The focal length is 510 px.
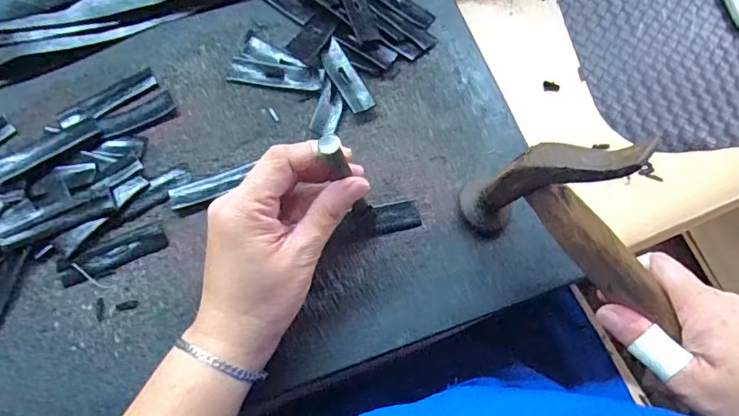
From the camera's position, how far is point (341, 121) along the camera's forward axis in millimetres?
380

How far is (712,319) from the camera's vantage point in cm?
27.6

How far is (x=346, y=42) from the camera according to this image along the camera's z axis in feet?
1.291

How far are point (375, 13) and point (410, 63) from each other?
0.052 m

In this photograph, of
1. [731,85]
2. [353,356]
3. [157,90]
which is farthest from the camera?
[731,85]

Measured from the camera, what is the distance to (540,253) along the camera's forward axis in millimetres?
350

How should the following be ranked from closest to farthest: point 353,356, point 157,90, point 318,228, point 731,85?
1. point 318,228
2. point 353,356
3. point 157,90
4. point 731,85

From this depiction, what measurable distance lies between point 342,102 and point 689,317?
26.2cm

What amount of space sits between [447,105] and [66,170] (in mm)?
277

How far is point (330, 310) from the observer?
333mm

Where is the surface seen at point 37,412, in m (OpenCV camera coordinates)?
(-0.200, 0.123, 0.307)

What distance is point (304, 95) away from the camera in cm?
38.3

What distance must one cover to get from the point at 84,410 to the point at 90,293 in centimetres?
7.2

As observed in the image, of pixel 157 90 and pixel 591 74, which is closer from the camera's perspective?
pixel 157 90

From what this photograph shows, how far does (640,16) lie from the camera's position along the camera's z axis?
0.450 metres

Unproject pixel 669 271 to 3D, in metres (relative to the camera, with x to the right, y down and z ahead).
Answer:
(0.175, 0.037, 0.298)

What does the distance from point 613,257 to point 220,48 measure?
12.46 inches

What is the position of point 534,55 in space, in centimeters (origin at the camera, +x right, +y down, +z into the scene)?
(14.2, -13.2, 43.9)

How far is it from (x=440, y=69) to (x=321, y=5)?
0.354ft

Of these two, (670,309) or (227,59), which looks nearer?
(670,309)

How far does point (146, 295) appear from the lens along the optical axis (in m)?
0.332

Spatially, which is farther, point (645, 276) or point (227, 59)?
point (227, 59)

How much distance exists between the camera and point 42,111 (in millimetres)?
374
